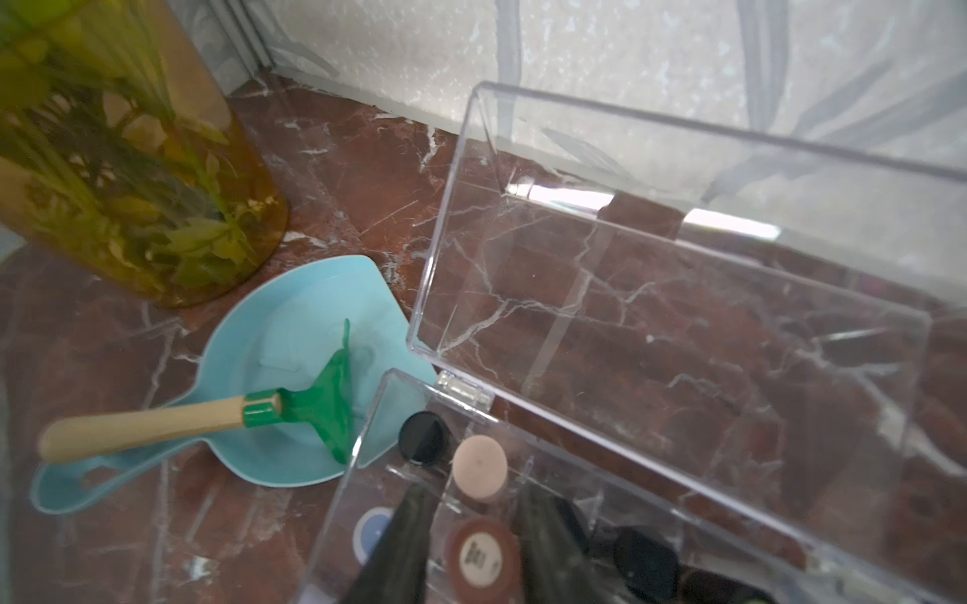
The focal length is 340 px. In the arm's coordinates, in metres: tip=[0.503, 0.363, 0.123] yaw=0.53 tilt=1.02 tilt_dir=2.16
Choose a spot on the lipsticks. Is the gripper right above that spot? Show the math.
Lipsticks: at (479, 469)
Spot straight below the gripper: (478, 502)
Error right in the picture: about 0.000 m
Error up in the picture: about 0.009 m
Picture right, in the arm's axes = (cos(yaw), sin(yaw)) = (cos(0.53), sin(0.53)) = (0.863, 0.506)
Picture up, in the arm's axes = (-sin(yaw), cos(yaw)) = (-0.506, 0.863)
Move = error right * picture right + error up * picture up = 0.000 * (0.863, 0.506) + 0.009 * (-0.506, 0.863) = (-0.005, 0.008) m
Target = tip + move = (0.503, 0.363) + (-0.005, 0.008) = (0.498, 0.371) m
Length of the move = sqrt((-0.005)^2 + 0.008^2) = 0.009 m
Lined up (within 0.02 m)? 0.009 < 0.02, so yes
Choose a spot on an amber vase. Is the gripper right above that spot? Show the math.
Amber vase: at (132, 157)
Spot straight below the gripper: (478, 502)
Error right in the picture: about -0.217 m
Error up in the picture: about 0.177 m
Picture right, in the arm's axes = (cos(yaw), sin(yaw)) = (cos(0.53), sin(0.53)) = (0.863, 0.506)
Picture up, in the arm's axes = (-sin(yaw), cos(yaw)) = (-0.506, 0.863)
Move = error right * picture right + error up * picture up = -0.217 * (0.863, 0.506) + 0.177 * (-0.506, 0.863) = (-0.277, 0.043) m
Target = tip + move = (0.503, 0.363) + (-0.277, 0.043) = (0.226, 0.406) m
Length of the move = sqrt((-0.277)^2 + 0.043^2) = 0.280 m
Lined up (within 0.02 m)? 0.280 >= 0.02, so no
